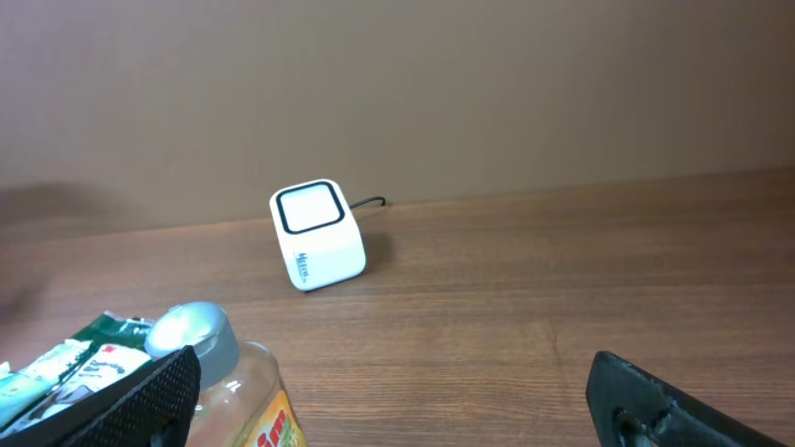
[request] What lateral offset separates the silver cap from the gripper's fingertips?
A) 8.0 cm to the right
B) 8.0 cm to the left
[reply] B)
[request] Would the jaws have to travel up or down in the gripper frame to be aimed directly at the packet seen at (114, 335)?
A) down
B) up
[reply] A)
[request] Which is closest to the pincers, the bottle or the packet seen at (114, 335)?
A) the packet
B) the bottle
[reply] B)
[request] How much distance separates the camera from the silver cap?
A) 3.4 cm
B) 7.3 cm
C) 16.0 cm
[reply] C)
